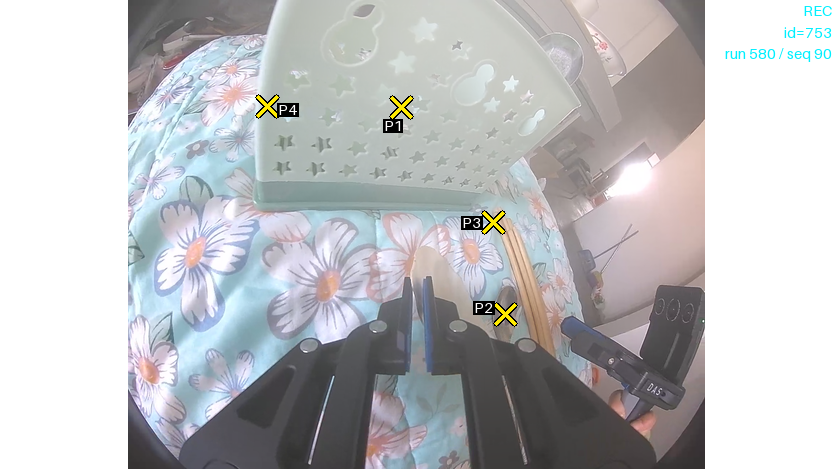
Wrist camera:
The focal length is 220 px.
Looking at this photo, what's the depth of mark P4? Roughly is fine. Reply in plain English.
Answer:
The distance from the camera to mark P4 is 6 cm.
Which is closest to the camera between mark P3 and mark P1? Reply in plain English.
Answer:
Between mark P3 and mark P1, the one that comes first in depth is mark P1.
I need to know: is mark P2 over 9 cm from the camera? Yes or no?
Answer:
Yes.
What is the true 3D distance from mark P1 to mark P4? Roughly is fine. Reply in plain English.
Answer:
The 3D distance between mark P1 and mark P4 comes to 6 cm.
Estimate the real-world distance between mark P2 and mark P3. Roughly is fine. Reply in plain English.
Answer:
Going straight from mark P2 to mark P3 covers 9 cm.
